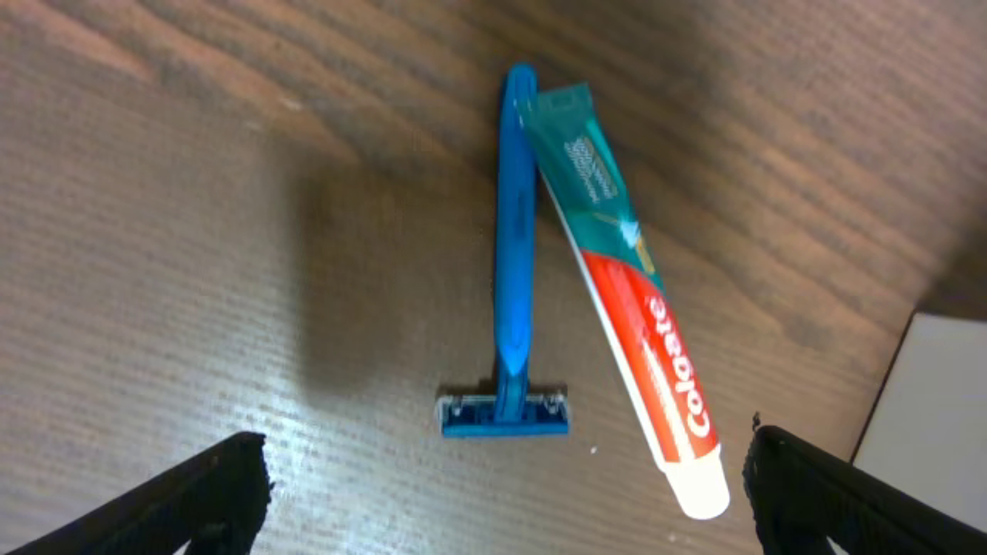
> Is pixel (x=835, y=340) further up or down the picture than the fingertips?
up
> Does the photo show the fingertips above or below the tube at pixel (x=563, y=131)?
below
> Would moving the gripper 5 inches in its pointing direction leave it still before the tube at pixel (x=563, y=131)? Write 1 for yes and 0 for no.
0
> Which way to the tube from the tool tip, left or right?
right
